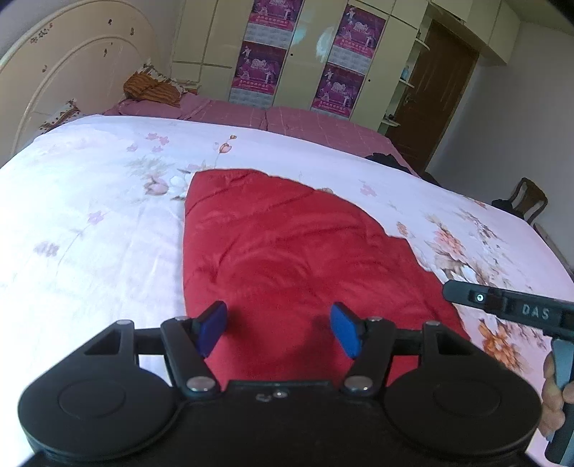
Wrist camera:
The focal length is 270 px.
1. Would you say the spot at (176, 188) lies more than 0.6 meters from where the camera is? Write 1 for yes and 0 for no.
0
